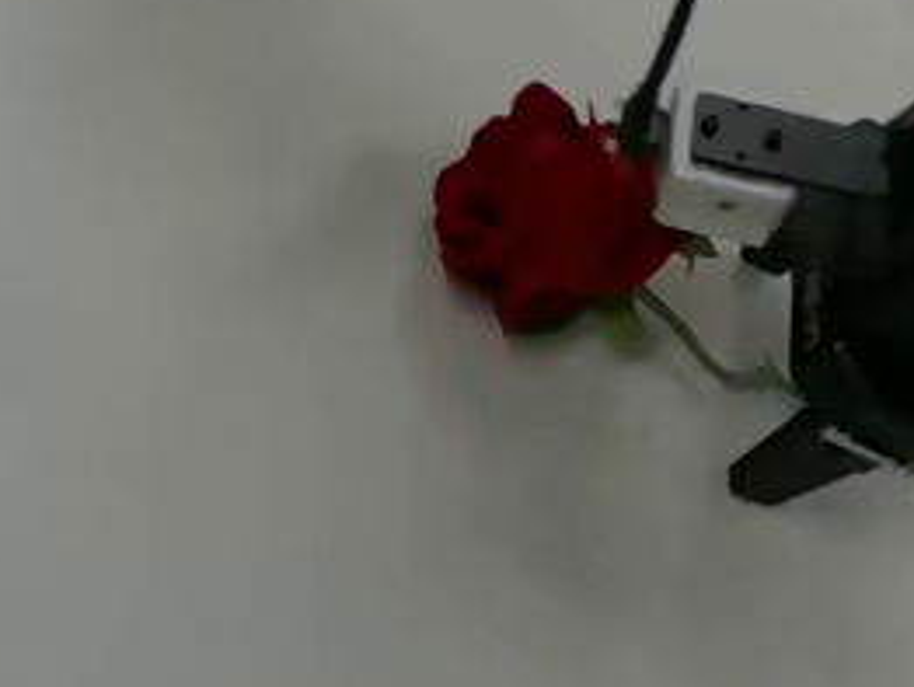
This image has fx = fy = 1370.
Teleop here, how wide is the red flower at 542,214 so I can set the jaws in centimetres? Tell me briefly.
Best guess: 7.7 centimetres.
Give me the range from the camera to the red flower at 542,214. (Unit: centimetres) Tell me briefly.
Roughly 44.3 centimetres from the viewpoint.
